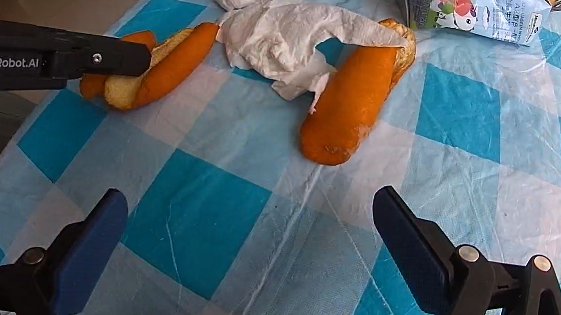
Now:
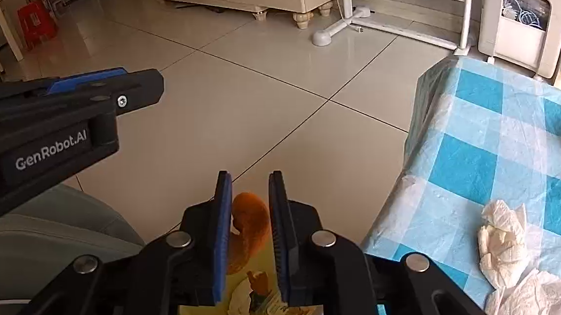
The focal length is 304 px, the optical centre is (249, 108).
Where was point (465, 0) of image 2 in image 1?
out of view
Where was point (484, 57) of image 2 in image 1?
out of view
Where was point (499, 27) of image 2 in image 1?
out of view
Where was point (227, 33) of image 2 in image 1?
out of view
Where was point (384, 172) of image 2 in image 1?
hidden
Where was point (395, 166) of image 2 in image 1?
hidden
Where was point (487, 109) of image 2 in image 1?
out of view
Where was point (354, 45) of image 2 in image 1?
out of view
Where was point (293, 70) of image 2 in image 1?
out of view
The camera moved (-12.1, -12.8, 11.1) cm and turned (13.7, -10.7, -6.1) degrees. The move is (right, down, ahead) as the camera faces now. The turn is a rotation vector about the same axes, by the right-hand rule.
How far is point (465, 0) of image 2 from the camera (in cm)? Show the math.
In image 1: out of view, so can't triangulate
Depth by eye ~ 87.5 cm
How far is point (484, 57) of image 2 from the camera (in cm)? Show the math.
In image 1: out of view, so can't triangulate
Depth by eye ~ 93.7 cm
